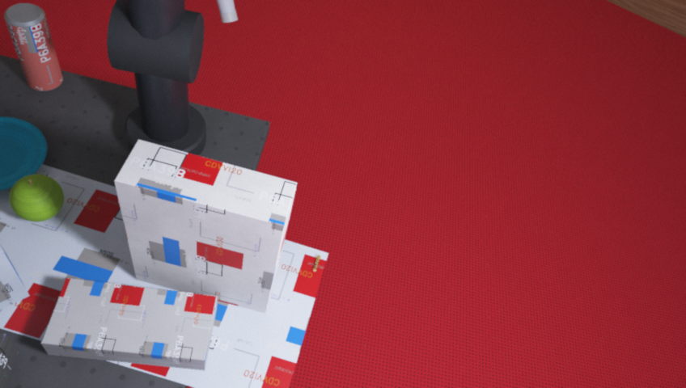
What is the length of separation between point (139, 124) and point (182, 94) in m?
0.11

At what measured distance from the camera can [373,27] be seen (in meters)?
2.17

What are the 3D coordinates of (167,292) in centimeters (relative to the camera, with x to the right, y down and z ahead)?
(-22.0, 12.4, 68.2)

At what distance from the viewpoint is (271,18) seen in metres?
2.08

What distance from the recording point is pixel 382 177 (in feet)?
5.65

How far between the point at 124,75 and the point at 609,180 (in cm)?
169.6

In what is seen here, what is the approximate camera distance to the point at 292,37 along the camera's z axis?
6.687 feet

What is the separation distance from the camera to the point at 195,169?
0.58 meters

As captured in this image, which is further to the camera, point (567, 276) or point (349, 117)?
point (349, 117)

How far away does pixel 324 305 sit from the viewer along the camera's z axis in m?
1.43

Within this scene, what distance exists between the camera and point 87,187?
791 millimetres

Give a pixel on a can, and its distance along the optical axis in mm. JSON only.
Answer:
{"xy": [34, 46], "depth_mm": 806}

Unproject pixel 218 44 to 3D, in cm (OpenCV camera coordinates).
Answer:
(-44.4, -53.6, 193.6)

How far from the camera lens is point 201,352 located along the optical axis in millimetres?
647

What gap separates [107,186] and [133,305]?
0.22 metres

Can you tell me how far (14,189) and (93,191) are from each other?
105 mm

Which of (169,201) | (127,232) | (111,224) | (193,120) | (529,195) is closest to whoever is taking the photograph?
(169,201)

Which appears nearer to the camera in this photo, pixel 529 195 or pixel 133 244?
pixel 133 244
